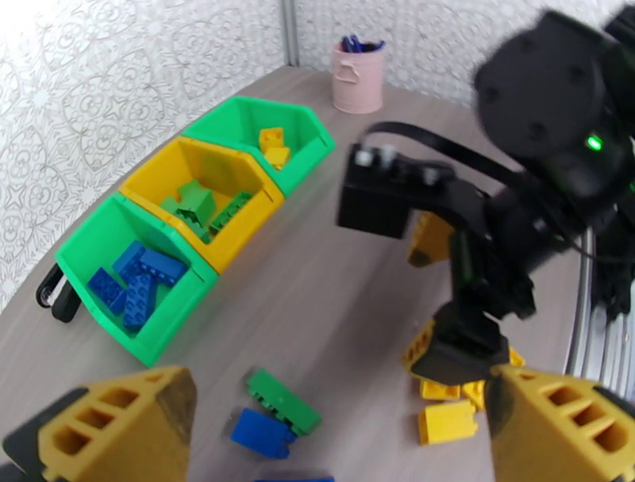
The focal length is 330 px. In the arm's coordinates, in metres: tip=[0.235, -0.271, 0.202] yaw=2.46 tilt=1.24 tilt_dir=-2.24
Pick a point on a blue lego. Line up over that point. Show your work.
Blue lego: at (263, 434)
Spot straight below the gripper: (345, 447)
Error right in the picture ≈ -0.064 m
Error up in the picture ≈ 0.007 m
Picture right, in the arm's axes = (cos(yaw), sin(yaw)) = (cos(2.46), sin(2.46)) = (-0.777, 0.630)
Picture up, in the arm's axes = (-sin(yaw), cos(yaw)) = (-0.630, -0.777)
Move = error right × picture right + error up × picture up = -0.064 × (-0.777, 0.630) + 0.007 × (-0.630, -0.777) = (0.045, -0.046) m
Goal = tip + move = (0.235, -0.271) + (0.045, -0.046) = (0.280, -0.317) m
Length of the move = √(0.045² + (-0.046)²) = 0.064 m
Lined up before moving (within 0.02 m)? 0.064 ≥ 0.02, so no
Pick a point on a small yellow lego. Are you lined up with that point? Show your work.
Small yellow lego: at (444, 422)
Spot straight below the gripper: (345, 447)
Error right in the picture ≈ 0.077 m
Error up in the picture ≈ 0.011 m
Picture right, in the arm's axes = (cos(yaw), sin(yaw)) = (cos(2.46), sin(2.46)) = (-0.777, 0.630)
Picture up, in the arm's axes = (-sin(yaw), cos(yaw)) = (-0.630, -0.777)
Move = error right × picture right + error up × picture up = 0.077 × (-0.777, 0.630) + 0.011 × (-0.630, -0.777) = (-0.067, 0.040) m
Goal = tip + move = (0.235, -0.271) + (-0.067, 0.040) = (0.168, -0.231) m
Length of the move = √((-0.067)² + 0.040²) = 0.078 m
Lined up (within 0.02 m)? 0.078 ≥ 0.02, so no
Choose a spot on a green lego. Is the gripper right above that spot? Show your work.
Green lego: at (265, 388)
Spot straight below the gripper: (345, 447)
Error right in the picture ≈ -0.063 m
Error up in the picture ≈ 0.046 m
Picture right, in the arm's axes = (cos(yaw), sin(yaw)) = (cos(2.46), sin(2.46)) = (-0.777, 0.630)
Picture up, in the arm's axes = (-sin(yaw), cos(yaw)) = (-0.630, -0.777)
Move = error right × picture right + error up × picture up = -0.063 × (-0.777, 0.630) + 0.046 × (-0.630, -0.777) = (0.020, -0.075) m
Goal = tip + move = (0.235, -0.271) + (0.020, -0.075) = (0.255, -0.346) m
Length of the move = √(0.020² + (-0.075)²) = 0.078 m
Lined up (within 0.02 m)? 0.078 ≥ 0.02, so no
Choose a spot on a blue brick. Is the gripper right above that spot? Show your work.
Blue brick: at (142, 288)
Spot straight below the gripper: (345, 447)
Error right in the picture ≈ -0.219 m
Error up in the picture ≈ 0.144 m
Picture right, in the arm's axes = (cos(yaw), sin(yaw)) = (cos(2.46), sin(2.46)) = (-0.777, 0.630)
Picture up, in the arm's axes = (-sin(yaw), cos(yaw)) = (-0.630, -0.777)
Move = error right × picture right + error up × picture up = -0.219 × (-0.777, 0.630) + 0.144 × (-0.630, -0.777) = (0.079, -0.250) m
Goal = tip + move = (0.235, -0.271) + (0.079, -0.250) = (0.314, -0.521) m
Length of the move = √(0.079² + (-0.250)²) = 0.262 m
Lined up (within 0.02 m)? 0.262 ≥ 0.02, so no
